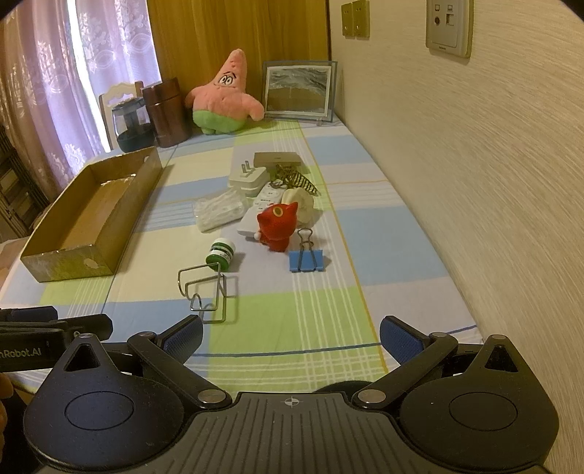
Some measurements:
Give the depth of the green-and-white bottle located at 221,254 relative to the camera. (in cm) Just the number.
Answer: 32.4
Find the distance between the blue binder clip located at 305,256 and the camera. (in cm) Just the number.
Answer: 32.8
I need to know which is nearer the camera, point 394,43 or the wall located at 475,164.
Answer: wall located at 475,164
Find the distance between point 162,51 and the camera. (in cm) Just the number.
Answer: 55.9
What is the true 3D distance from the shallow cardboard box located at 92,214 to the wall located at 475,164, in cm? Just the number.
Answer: 67.3
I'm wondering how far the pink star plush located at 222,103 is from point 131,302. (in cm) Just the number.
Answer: 53.3
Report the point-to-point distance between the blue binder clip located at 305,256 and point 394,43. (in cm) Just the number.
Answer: 35.9
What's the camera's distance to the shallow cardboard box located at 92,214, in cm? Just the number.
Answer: 47.5
